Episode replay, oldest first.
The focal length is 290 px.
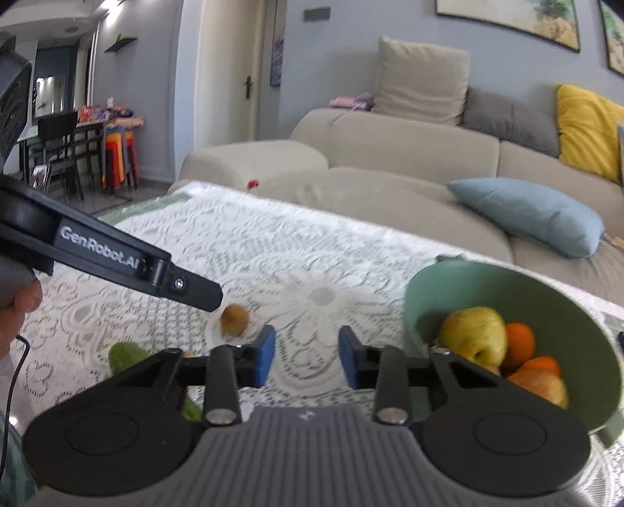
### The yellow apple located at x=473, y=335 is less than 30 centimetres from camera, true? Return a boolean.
True

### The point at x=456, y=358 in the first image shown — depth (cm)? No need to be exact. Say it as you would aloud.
Eight centimetres

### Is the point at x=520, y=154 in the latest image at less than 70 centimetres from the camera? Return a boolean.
False

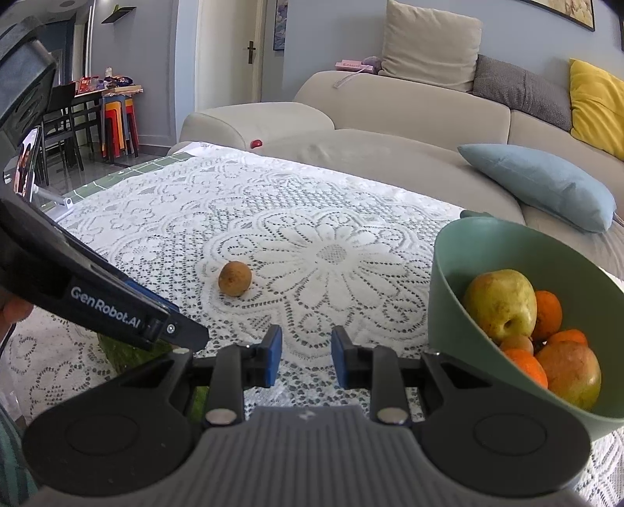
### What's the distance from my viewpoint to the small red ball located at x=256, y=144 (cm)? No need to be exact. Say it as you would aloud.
Seventy-nine centimetres

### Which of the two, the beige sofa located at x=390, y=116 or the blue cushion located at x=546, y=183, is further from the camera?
The beige sofa

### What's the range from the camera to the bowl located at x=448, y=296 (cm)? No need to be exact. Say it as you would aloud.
Thirteen centimetres

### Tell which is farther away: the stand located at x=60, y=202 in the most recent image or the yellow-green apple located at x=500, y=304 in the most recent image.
The stand

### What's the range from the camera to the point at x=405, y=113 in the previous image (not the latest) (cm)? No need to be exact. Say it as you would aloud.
One hundred sixteen centimetres

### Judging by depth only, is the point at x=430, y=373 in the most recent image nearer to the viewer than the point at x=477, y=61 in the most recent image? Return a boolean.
True

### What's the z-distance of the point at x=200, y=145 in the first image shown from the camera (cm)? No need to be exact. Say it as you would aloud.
Two hundred thirty-seven centimetres

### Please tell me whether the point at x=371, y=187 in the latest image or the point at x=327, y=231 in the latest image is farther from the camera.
The point at x=371, y=187 in the latest image

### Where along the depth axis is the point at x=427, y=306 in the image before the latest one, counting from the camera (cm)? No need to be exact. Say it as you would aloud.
Twenty-three centimetres

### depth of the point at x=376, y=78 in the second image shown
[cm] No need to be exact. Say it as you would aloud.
One hundred ten centimetres

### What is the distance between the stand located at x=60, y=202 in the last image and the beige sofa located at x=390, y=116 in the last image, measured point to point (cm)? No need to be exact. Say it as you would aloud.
One hundred eighteen centimetres

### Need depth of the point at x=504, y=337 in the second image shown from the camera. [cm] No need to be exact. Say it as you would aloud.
Sixteen centimetres

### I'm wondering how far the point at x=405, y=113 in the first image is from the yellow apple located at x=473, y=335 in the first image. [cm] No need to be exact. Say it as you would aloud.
One hundred twenty-five centimetres

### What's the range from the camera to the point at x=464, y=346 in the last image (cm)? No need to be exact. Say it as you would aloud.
Eleven centimetres

